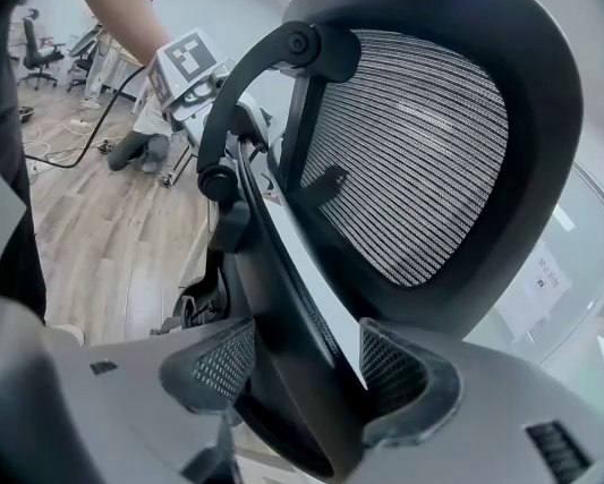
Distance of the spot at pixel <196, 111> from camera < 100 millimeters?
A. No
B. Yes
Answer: A
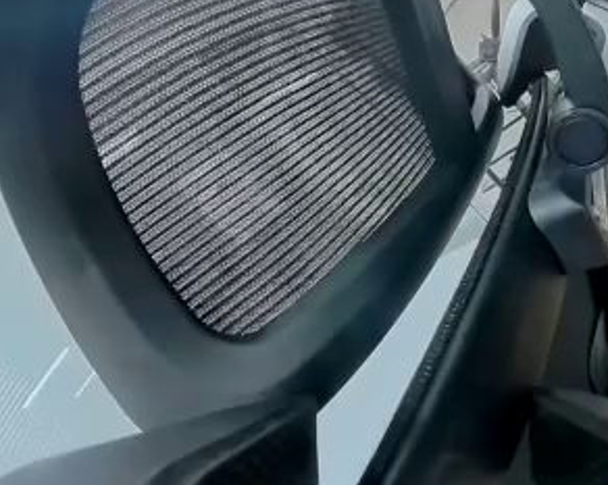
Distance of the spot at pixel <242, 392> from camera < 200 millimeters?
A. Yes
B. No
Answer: A
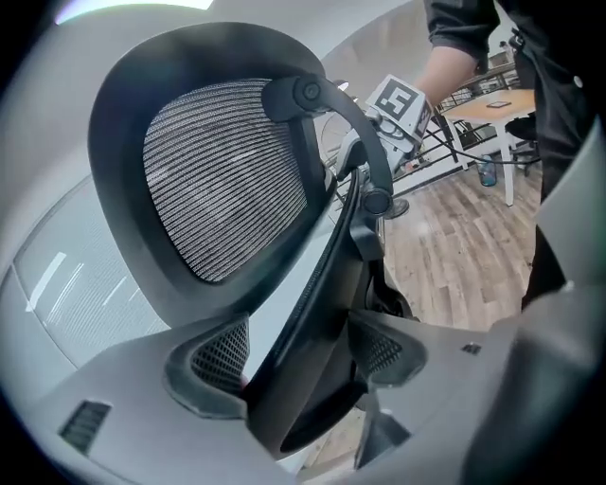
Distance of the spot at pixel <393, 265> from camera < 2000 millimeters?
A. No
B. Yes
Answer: B
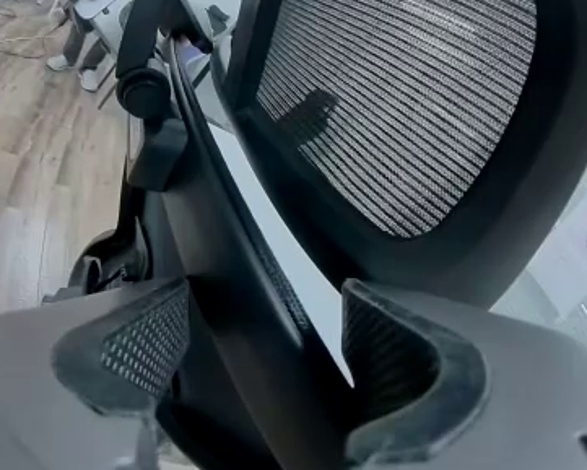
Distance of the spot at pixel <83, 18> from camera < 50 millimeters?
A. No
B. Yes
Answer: A
